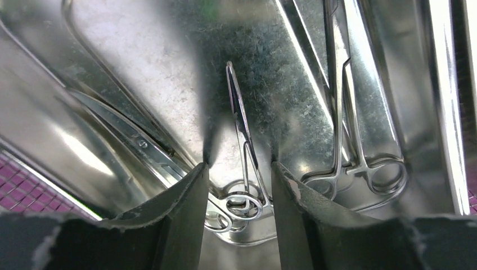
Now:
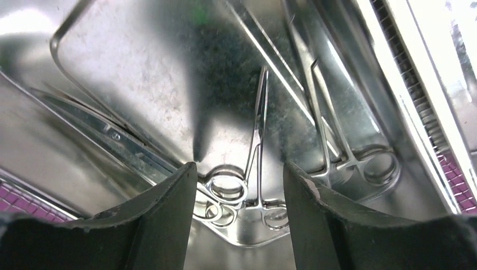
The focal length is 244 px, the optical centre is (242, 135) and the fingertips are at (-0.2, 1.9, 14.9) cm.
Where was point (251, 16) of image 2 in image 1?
[292, 1]
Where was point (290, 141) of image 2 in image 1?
[305, 140]
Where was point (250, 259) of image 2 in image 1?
[244, 258]
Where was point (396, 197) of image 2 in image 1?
[400, 206]
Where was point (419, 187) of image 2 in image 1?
[425, 197]
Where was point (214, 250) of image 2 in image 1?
[207, 248]
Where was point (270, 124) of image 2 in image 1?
[289, 119]
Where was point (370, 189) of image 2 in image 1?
[375, 197]
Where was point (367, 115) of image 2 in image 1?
[386, 122]
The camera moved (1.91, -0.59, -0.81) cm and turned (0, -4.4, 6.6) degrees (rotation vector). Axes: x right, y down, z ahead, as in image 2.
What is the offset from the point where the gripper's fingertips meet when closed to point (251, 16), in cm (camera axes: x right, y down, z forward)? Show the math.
Same point in image 1: (292, 1)
Lens distortion: small
Corrected for the turn = (292, 1) rotated by (0, 4.4, -6.6) degrees = (296, -7)
Shift in x = 296 − 251 = 45 px
Pixels from centre = 296 − 242 = 54 px
Depth = (focal length × move right − pixels from centre × move ahead) / shift = (244 × 1.91 − 54 × (-0.81)) / 45 = (466.04 − (-43.74)) / 45 = 509.78 / 45 = 11.3 cm
Right of the camera = (x − centre x) × depth / focal length = (251 − 242) × 11.3 / 244 = 0.4 cm
Down from the camera = (y − centre y) × depth / focal length = (16 − 135) × 11.3 / 244 = -5.5 cm
Offset = (right, down, depth) − fingertips = (0.4, -5.5, 11.3) − (-0.2, 1.9, 14.9) = (0.6, -7.4, -3.6) cm
Is that point where the fingertips would close? no
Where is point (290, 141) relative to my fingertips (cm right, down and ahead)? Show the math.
Same point in image 1: (305, 140)
Lens distortion: small
Corrected for the turn = (305, 140) rotated by (0, 4.4, -6.6) degrees = (326, 132)
Shift in x = 326 − 290 = 36 px
Pixels from centre = 326 − 242 = 84 px
Depth = (focal length × move right − pixels from centre × move ahead) / shift = (244 × 1.91 − 84 × (-0.81)) / 36 = (466.04 − (-68.04)) / 36 = 534.08 / 36 = 14.8 cm
Right of the camera = (x − centre x) × depth / focal length = (290 − 242) × 14.8 / 244 = 2.9 cm
Down from the camera = (y − centre y) × depth / focal length = (141 − 135) × 14.8 / 244 = 0.4 cm
Offset = (right, down, depth) − fingertips = (2.9, 0.4, 14.8) − (-0.2, 1.9, 14.9) = (3.1, -1.5, -0.1) cm
Is that point where the fingertips would close? maybe
